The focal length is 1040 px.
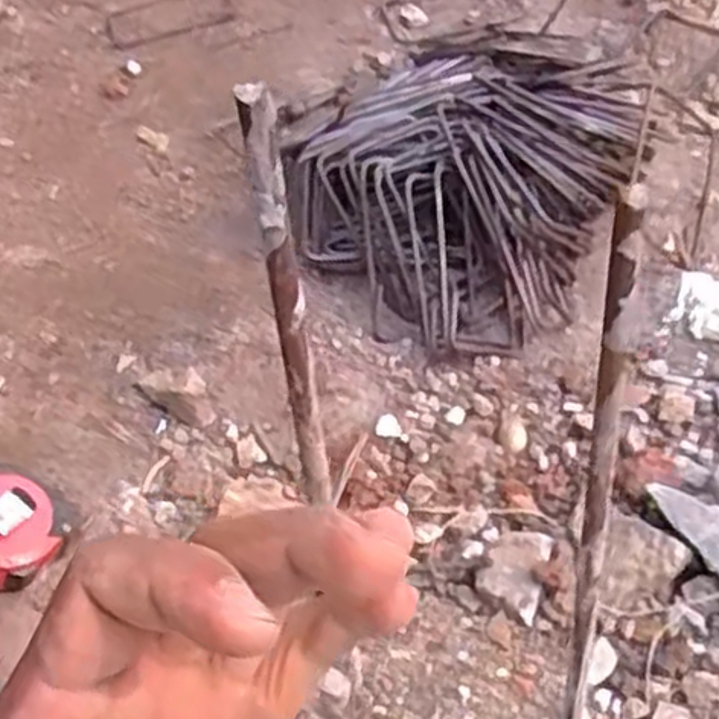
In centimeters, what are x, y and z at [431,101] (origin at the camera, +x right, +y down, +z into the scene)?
(5.8, -20.7, 83.4)

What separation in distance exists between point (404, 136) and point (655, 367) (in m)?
0.265

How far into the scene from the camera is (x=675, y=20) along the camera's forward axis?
1.093 metres

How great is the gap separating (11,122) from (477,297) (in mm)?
519

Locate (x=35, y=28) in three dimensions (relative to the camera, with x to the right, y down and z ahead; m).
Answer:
(-0.365, -0.373, 1.162)

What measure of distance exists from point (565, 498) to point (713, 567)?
112 millimetres

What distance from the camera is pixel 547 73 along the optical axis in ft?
2.920

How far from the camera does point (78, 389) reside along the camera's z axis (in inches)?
30.80

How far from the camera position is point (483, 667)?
66.6 cm

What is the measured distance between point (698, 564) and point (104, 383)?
44.7 centimetres

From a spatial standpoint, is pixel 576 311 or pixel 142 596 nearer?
pixel 142 596

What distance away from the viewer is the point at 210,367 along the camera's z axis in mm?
804

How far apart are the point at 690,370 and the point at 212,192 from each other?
438 mm

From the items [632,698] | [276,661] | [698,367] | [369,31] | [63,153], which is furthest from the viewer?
[369,31]

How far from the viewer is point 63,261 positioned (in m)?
0.882

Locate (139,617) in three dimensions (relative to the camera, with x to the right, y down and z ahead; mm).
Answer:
(-47, 55, 218)

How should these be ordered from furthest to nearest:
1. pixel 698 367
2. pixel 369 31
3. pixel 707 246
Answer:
pixel 369 31, pixel 707 246, pixel 698 367

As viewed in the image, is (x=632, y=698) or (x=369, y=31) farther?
(x=369, y=31)

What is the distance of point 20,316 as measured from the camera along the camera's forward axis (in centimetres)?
83.7

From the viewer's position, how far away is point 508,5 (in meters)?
1.098

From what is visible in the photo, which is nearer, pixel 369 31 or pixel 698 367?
pixel 698 367

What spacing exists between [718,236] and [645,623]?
1.153 ft

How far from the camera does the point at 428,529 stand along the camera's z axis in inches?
28.62
